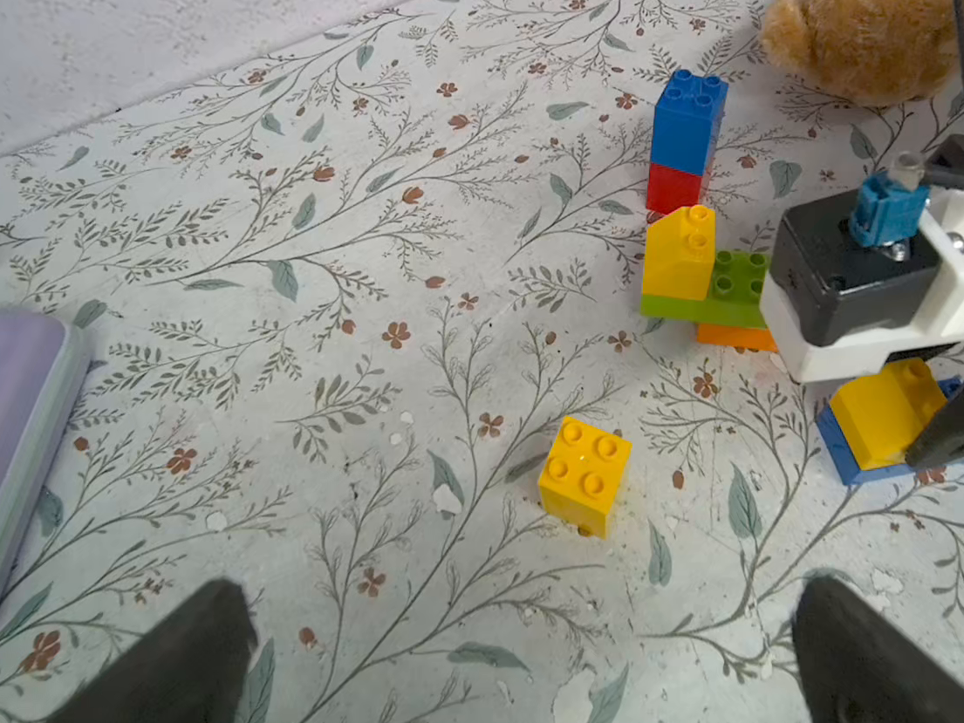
<question>If this image were a map with north pointing up, which of the separate blue brick at 695,95 or the yellow brick at 585,466 would lie further north? Answer in JSON.</question>
<answer>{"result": "the separate blue brick"}</answer>
<question>Which is safer from a crop that removes the bottom part of the photo, the separate blue brick at 695,95 or the yellow brick at 585,466? Answer in JSON.</question>
<answer>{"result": "the separate blue brick"}</answer>
<question>If the separate blue brick at 695,95 were nudged away from the picture's centre line, which way would it travel, right or left? Answer in JSON.</question>
<answer>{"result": "right"}</answer>
